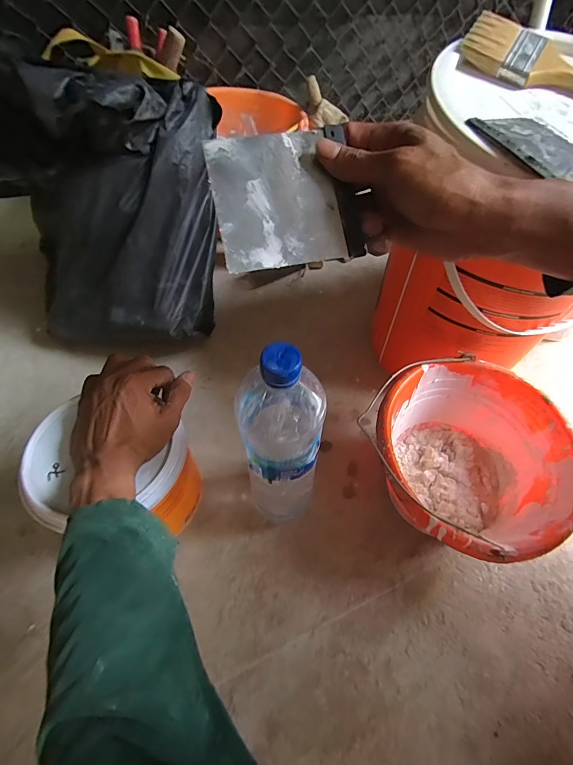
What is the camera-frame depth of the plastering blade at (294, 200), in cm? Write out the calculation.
Opposite edges: (215, 210), (360, 191)
Actual size across the line of sight: about 10.9 cm
Size in pixels = sqrt((360 - 215)^2 + (210 - 191)^2) = 146 px
Focal length: about 370 px
Depth = focal length * actual size / size in pixels = 370 * 10.9 / 146 = 27.6 cm
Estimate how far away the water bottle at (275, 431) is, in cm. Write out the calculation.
Opposite edges: (291, 343), (262, 514)
Actual size across the line of sight: about 18.9 cm
Size in pixels = sqrt((291 - 262)^2 + (514 - 343)^2) = 173 px
Depth = focal length * actual size / size in pixels = 370 * 18.9 / 173 = 40.4 cm
